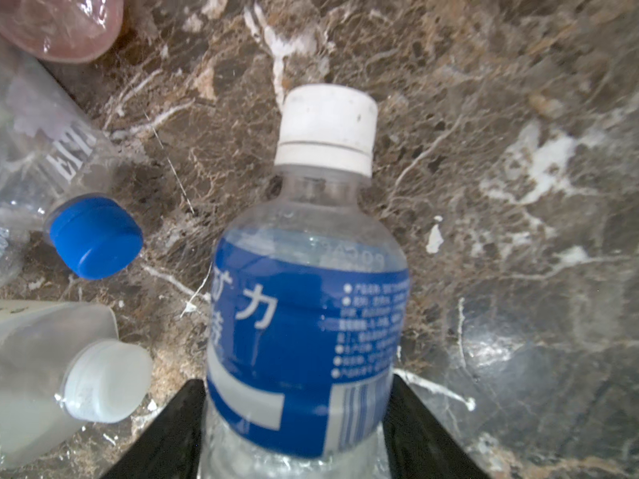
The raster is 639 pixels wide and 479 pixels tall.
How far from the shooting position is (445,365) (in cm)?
12.1

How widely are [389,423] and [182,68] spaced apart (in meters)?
0.17

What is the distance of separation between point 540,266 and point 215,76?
0.16m

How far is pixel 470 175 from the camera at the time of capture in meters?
0.12

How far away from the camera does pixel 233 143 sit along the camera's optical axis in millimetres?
129

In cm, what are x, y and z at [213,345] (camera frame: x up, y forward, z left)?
(-2.7, 7.1, 2.9)

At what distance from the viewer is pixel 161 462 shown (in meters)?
0.06

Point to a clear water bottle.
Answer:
(310, 315)

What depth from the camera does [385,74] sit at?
11.7cm

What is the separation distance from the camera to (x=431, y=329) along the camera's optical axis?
4.78 inches

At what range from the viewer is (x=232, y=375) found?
0.07m

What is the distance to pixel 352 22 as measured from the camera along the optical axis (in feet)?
0.39

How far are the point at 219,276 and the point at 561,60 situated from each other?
14.1 cm

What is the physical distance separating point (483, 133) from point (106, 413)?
0.19 meters

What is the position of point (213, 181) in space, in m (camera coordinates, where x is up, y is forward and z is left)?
(0.028, 0.132, 0.055)

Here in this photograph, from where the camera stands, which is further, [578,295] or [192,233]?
[192,233]

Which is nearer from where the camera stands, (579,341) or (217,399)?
(217,399)
